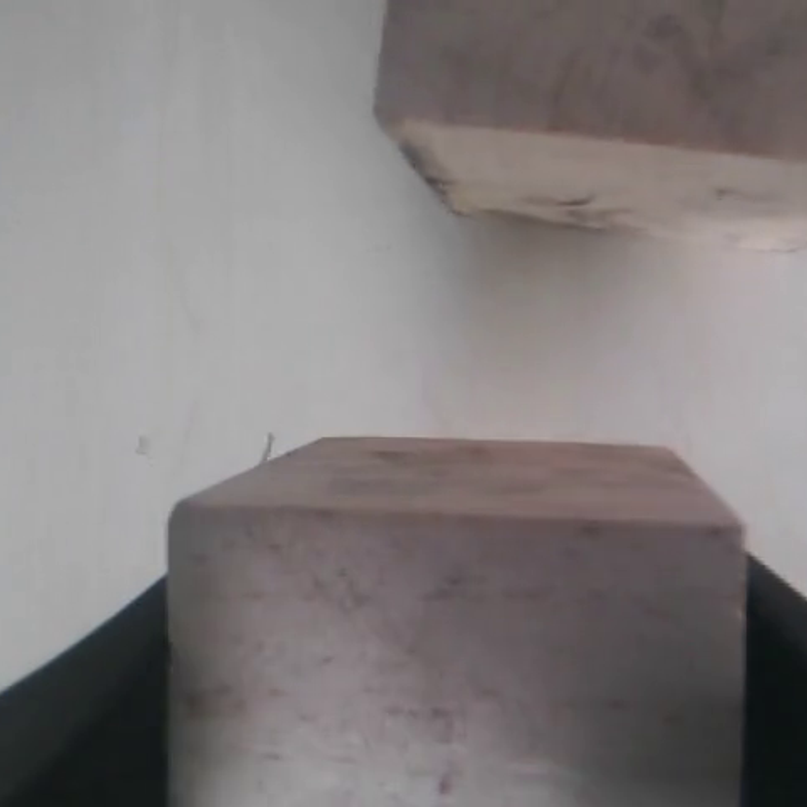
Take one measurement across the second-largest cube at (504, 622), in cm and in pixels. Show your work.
Real size: about 5.9 cm
Edges: (168, 622), (745, 622)
Apparent size = 745 - 168 = 577 px
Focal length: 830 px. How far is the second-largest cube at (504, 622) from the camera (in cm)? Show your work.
Depth = focal length * real size / apparent size = 830 * 5.9 / 577 = 8.5 cm
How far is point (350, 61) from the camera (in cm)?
19.7
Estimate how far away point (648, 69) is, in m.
0.111
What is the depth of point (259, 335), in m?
0.201
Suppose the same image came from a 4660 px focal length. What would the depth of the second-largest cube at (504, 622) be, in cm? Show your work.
Depth = focal length * real size / apparent size = 4660 * 5.9 / 577 = 47.6 cm
